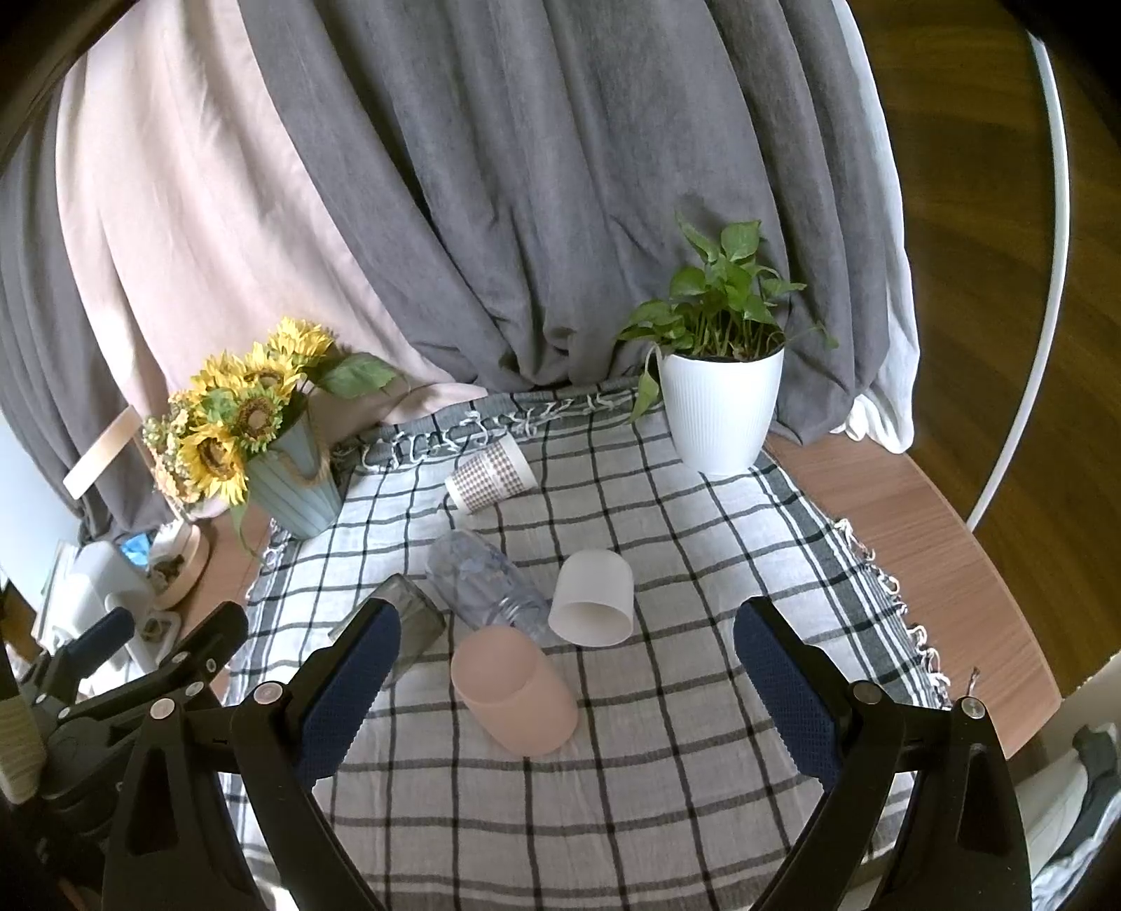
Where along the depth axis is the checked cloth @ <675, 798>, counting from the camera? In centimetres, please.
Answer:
about 24.0 centimetres
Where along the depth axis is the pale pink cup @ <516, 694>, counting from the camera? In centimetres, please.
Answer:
about 22.8 centimetres
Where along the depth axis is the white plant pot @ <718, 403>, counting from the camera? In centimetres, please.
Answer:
about 40.6 centimetres
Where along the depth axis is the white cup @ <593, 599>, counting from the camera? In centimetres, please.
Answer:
about 31.8 centimetres
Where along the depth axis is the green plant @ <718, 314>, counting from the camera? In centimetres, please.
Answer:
about 40.5 centimetres
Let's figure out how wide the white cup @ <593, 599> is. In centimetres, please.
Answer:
about 6.2 centimetres
